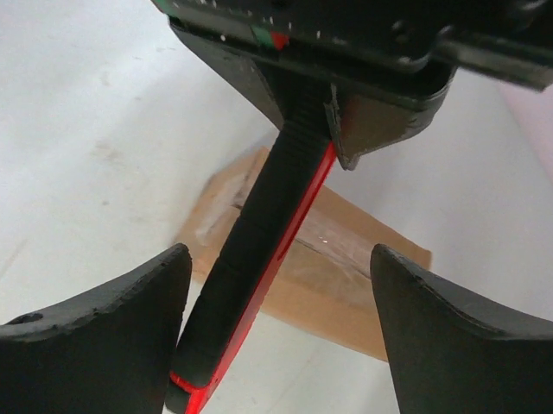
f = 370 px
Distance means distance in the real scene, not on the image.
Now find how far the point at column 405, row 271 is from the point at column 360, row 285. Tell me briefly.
roughly 0.166 metres
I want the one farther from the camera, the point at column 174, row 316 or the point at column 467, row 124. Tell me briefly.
The point at column 467, row 124, by depth.
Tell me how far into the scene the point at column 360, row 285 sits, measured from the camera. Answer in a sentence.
The depth is 0.269 metres.
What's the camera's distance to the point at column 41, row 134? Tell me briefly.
Somewhere near 0.301 metres.
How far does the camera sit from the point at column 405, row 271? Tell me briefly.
Looks like 0.109 metres.
